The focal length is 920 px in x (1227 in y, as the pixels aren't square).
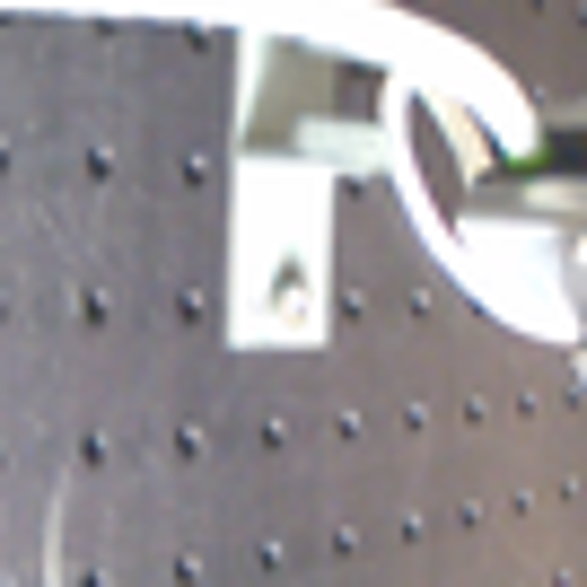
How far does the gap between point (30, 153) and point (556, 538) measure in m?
0.204

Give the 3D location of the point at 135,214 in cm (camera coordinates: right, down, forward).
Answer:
(-3.6, -1.3, 20.9)

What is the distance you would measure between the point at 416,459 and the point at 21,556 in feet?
0.385

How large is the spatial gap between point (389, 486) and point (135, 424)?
0.266 feet

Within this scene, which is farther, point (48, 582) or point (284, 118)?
point (284, 118)

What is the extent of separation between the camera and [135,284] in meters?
0.210

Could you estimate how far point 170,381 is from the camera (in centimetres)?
21.7

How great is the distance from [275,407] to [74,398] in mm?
55

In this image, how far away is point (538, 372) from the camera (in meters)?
0.294

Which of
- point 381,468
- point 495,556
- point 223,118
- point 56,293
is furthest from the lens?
point 495,556

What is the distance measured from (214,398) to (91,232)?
45 mm

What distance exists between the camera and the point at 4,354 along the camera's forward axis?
0.633 ft

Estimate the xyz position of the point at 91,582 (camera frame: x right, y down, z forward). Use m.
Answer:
(-0.048, 0.052, 0.211)

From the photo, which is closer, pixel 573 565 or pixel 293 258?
pixel 293 258

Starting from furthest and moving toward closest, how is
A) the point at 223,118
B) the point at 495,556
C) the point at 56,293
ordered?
the point at 495,556 > the point at 223,118 > the point at 56,293

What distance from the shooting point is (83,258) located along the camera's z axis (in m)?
0.202

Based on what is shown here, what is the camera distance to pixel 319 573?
246 mm

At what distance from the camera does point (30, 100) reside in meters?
0.193

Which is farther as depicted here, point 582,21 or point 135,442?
point 582,21

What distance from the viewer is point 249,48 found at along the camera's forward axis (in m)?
0.222

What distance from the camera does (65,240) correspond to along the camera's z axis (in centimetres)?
20.0

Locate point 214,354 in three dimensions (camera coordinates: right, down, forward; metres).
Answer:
(-0.019, 0.011, 0.223)

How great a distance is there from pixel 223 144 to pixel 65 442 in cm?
6.6
